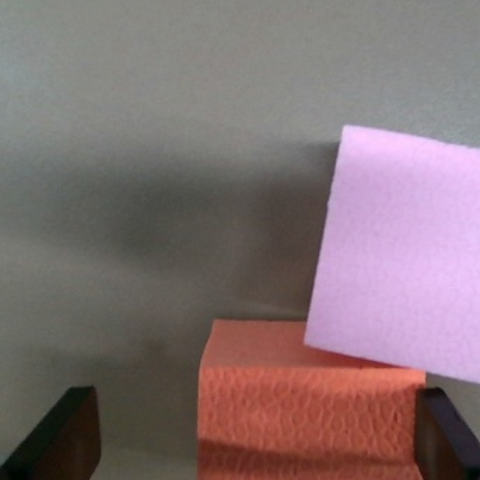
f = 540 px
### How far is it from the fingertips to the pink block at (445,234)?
2.9 inches

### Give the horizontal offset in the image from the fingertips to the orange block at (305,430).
Right 0.5 inches

